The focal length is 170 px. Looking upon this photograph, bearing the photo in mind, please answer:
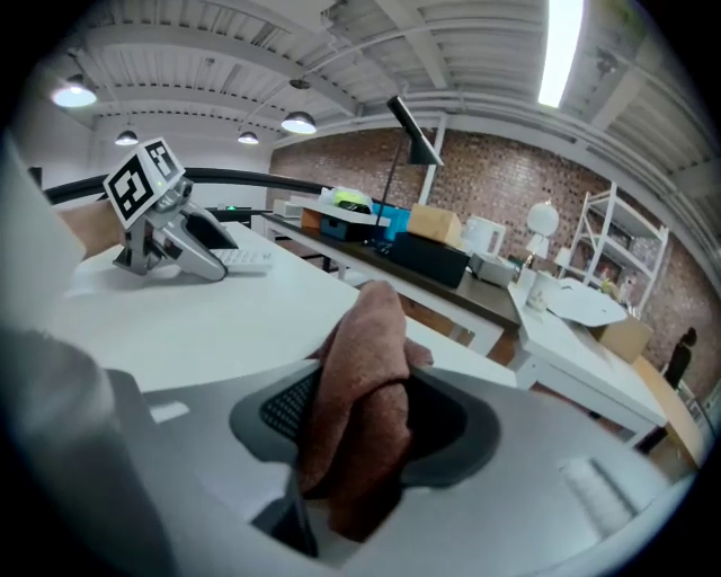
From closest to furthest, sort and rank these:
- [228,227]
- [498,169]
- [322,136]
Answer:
[228,227] < [498,169] < [322,136]

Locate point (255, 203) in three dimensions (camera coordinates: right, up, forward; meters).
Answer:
(-3.902, 2.836, 5.275)

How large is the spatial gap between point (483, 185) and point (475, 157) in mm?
416

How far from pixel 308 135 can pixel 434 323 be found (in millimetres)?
5044

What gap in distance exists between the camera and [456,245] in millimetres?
525

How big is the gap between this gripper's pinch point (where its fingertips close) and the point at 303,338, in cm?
5.9

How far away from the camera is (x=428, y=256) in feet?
1.315

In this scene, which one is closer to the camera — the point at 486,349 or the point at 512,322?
the point at 512,322

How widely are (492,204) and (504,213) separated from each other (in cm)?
18.7

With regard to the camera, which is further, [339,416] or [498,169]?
[498,169]

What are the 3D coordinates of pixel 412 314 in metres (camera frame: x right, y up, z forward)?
(0.512, -0.342, 1.667)

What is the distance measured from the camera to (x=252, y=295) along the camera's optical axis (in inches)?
7.05

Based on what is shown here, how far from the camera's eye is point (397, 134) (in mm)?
2290

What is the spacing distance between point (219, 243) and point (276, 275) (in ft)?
0.369

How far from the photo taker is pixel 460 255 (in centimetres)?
35.5

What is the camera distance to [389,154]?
2477mm

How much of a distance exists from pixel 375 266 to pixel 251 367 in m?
0.389

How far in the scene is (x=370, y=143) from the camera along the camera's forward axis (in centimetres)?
263.0

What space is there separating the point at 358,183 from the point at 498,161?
233.5 cm

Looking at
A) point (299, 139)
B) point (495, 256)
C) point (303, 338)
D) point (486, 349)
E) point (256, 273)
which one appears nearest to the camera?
point (303, 338)

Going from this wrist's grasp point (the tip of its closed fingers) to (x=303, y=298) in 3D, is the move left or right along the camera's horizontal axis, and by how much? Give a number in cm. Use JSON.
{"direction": "left", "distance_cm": 6.5}

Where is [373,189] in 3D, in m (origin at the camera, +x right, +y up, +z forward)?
(0.197, 1.637, 2.827)

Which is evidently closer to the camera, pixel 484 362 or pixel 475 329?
pixel 484 362

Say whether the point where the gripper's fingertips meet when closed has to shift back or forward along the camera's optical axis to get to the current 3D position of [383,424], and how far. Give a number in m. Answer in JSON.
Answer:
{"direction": "back", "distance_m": 0.033}

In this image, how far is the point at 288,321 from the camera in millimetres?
158

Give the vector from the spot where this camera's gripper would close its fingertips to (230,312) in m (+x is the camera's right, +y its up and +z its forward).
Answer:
(-0.127, 0.021, 0.039)

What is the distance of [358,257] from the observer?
488 millimetres
